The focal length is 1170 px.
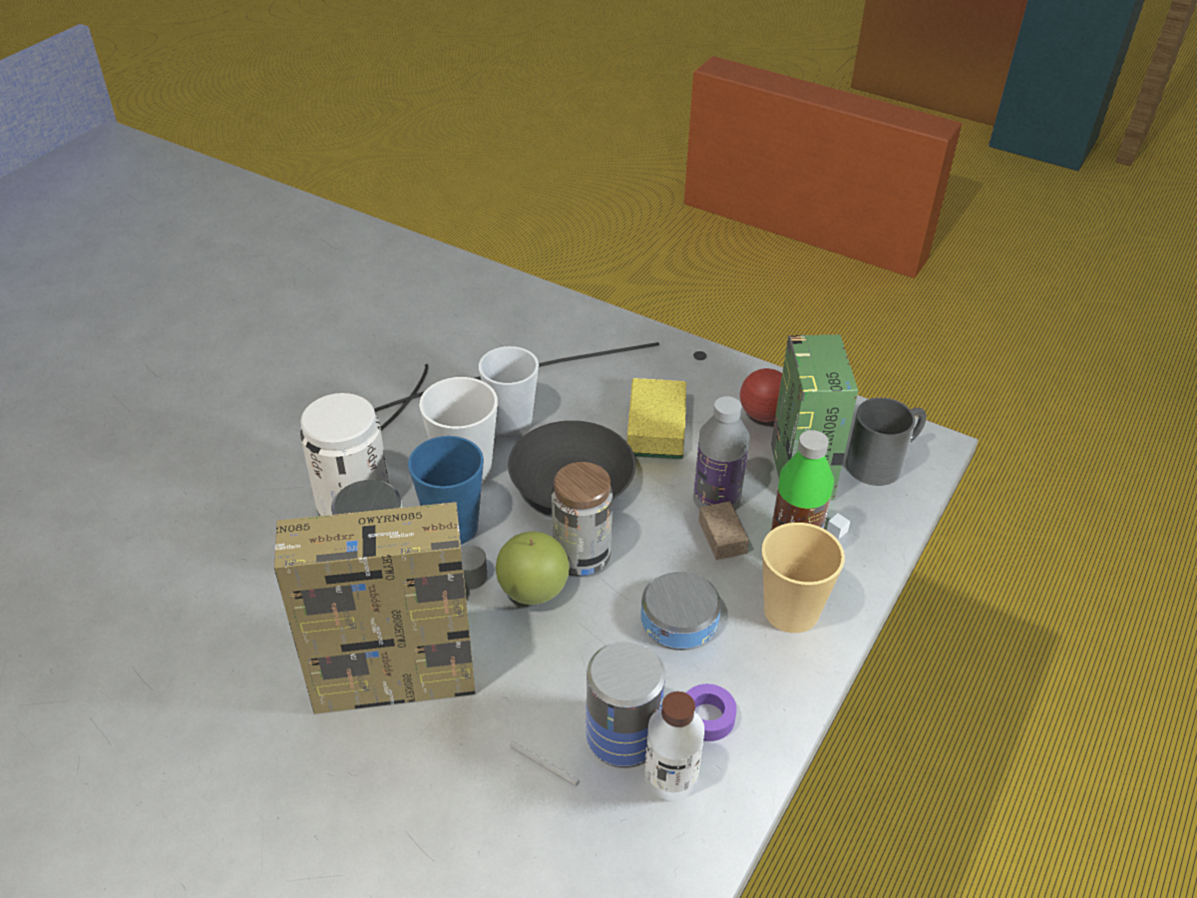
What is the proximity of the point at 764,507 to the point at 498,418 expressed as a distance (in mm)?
348

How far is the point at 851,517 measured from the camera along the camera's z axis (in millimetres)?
1389

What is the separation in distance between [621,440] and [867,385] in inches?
62.38

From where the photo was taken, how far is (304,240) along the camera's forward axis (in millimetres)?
1793

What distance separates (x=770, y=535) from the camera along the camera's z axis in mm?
1235

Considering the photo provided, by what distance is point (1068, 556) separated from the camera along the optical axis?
248.3 centimetres

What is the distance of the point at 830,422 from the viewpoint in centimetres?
131.9

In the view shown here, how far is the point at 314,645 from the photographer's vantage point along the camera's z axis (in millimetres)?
1106

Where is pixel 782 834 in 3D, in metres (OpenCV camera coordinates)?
(0.317, 0.664, 2.014)

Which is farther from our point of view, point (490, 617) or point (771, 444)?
point (771, 444)

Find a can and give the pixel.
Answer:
(680,610)

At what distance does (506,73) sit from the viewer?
406.2cm

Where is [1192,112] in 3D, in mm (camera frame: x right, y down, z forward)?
(1993, -1129, 3922)

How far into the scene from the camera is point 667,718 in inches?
41.26

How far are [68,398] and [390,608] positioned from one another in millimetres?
696

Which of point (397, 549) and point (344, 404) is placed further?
point (344, 404)

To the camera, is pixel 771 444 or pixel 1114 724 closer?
pixel 771 444

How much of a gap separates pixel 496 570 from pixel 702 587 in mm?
224
